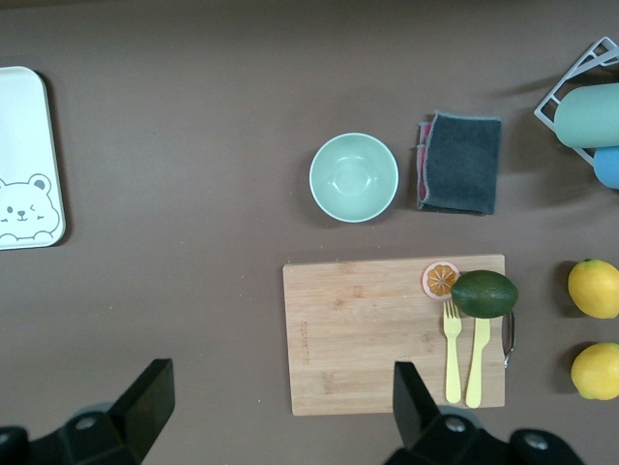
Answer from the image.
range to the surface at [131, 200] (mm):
572
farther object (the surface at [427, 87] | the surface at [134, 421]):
surface at [427, 87]
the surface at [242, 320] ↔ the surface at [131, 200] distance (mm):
252
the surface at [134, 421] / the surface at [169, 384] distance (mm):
29
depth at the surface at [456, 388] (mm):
563
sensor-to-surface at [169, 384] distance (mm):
146
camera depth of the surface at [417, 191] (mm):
556
